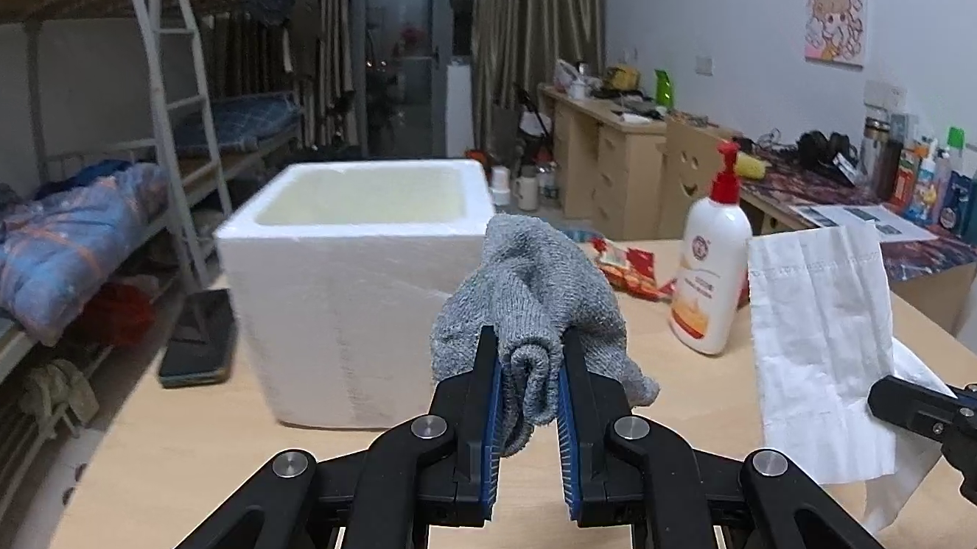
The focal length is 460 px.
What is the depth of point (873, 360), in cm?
15.0
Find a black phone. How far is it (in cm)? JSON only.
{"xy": [198, 355], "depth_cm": 33.0}
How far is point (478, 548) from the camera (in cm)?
21.7
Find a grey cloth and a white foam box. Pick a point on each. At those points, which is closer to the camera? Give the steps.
Grey cloth: pixel (533, 286), depth ≈ 12.8 cm
White foam box: pixel (341, 263), depth ≈ 24.7 cm
Compare the depths: 12.8 < 24.7
Answer: grey cloth
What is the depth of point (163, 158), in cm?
136.4
